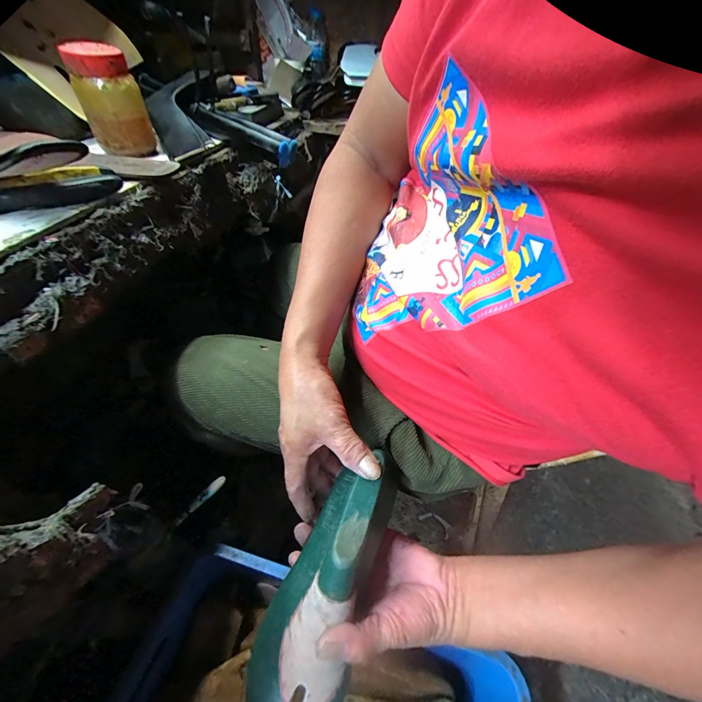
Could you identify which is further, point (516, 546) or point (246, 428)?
point (516, 546)

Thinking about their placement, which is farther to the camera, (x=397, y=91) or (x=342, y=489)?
(x=342, y=489)

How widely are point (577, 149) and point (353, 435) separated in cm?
24.2

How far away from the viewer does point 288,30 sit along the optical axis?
2.867 feet

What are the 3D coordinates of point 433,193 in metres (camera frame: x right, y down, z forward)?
(0.071, -0.136, 0.278)

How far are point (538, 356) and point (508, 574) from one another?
225mm

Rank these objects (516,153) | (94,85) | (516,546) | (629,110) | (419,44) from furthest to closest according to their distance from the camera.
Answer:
(516,546), (94,85), (419,44), (516,153), (629,110)

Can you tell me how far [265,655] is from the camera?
0.28m

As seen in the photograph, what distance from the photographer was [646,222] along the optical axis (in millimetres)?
127

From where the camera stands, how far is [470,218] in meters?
0.23

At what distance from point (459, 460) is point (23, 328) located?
1.411ft

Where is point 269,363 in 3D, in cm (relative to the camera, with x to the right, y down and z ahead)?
(-10.6, 1.6, 41.9)

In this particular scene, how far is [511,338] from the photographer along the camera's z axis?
0.19 m

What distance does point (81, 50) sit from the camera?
1.289 feet

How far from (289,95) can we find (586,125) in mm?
1023

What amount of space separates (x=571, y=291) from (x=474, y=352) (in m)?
0.07

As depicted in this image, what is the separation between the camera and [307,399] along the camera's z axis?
11.32 inches

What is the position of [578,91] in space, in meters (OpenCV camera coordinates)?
(0.101, -0.116, 0.144)

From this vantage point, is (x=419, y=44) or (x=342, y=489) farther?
(x=342, y=489)

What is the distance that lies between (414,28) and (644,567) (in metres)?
0.45

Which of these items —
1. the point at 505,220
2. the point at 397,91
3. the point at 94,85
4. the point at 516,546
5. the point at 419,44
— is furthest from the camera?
the point at 516,546

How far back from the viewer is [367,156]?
32.5cm

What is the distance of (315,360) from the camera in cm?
30.5
